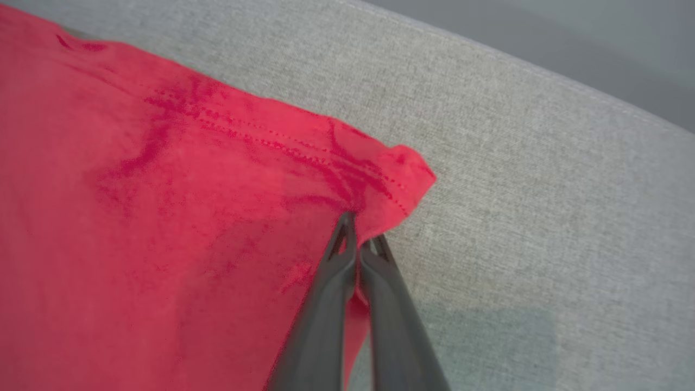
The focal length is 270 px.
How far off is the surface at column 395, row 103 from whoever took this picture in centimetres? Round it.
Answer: 14 cm
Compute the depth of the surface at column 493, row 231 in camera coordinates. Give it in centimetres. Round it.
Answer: 12 cm
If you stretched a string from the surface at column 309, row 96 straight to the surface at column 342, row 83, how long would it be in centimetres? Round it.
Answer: 2 cm
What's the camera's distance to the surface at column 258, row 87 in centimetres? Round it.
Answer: 13 cm
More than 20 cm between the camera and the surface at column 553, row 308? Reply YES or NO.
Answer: NO
